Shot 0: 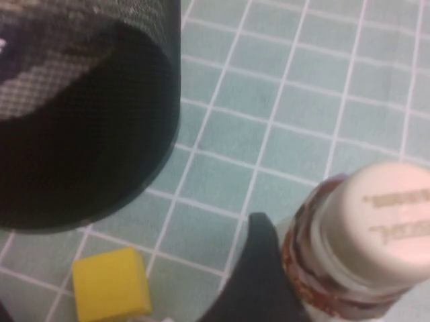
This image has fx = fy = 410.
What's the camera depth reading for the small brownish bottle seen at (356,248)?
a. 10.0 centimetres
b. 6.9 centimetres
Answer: a. 10.0 centimetres
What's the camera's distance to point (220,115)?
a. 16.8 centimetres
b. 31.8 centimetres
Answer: b. 31.8 centimetres
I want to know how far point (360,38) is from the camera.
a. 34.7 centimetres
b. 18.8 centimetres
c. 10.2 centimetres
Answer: a. 34.7 centimetres
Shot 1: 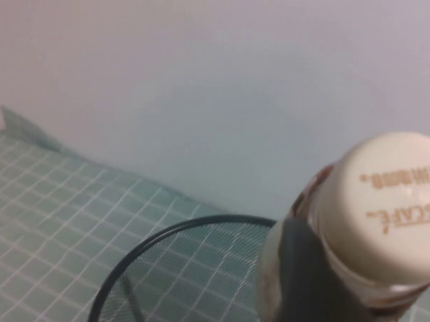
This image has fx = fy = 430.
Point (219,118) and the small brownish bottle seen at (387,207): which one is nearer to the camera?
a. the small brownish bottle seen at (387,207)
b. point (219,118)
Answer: a. the small brownish bottle seen at (387,207)
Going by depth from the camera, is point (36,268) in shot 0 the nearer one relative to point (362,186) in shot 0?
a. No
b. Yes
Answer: a. No
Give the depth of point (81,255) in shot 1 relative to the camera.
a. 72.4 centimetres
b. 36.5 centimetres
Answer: a. 72.4 centimetres
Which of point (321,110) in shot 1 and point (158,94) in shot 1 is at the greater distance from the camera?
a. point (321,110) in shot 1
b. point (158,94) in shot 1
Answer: b. point (158,94) in shot 1
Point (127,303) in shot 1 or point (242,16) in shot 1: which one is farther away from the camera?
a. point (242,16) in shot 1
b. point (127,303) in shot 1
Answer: a. point (242,16) in shot 1
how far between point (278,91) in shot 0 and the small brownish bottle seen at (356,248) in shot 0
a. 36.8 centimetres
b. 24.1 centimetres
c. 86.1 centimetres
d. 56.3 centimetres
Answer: b. 24.1 centimetres
